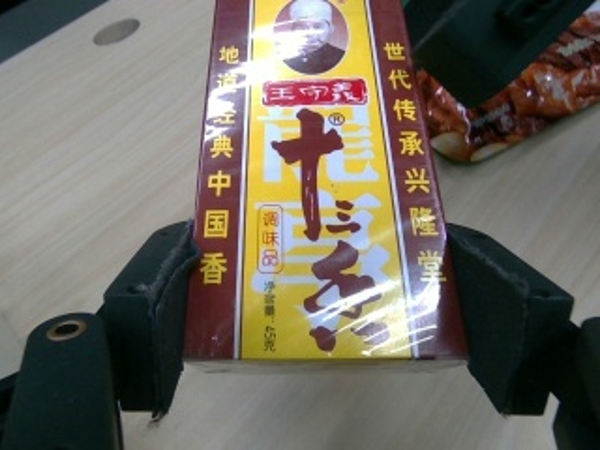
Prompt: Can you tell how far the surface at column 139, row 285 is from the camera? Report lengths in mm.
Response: ~65 millimetres

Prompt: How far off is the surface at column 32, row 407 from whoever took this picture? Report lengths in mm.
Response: ~47 millimetres

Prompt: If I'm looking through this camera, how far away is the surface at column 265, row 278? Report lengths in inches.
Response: ~3.0 inches

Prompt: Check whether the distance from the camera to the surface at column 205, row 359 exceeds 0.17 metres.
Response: no

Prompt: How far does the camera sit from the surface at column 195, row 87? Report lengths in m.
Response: ~0.306 metres

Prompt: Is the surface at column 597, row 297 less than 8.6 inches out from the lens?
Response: yes

